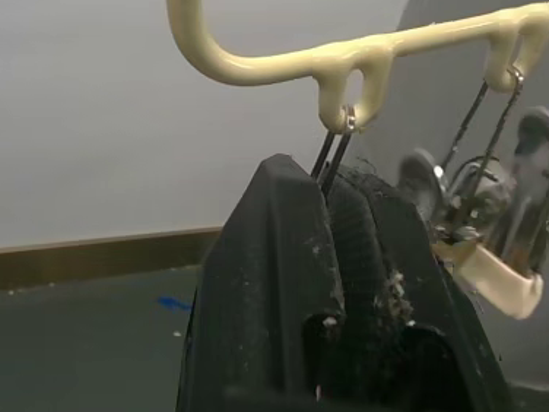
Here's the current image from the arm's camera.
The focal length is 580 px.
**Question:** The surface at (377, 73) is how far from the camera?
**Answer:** Roughly 10 centimeters from the viewpoint.

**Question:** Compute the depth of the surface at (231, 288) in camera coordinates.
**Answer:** Looks like 7 centimeters.

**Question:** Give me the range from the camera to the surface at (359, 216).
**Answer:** 8 centimeters from the camera.

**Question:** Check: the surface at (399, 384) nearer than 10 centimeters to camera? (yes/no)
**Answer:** Yes

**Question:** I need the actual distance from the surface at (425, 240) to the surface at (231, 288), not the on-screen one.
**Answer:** It's about 3 centimeters.

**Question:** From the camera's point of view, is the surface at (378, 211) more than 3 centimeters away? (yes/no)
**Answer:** Yes

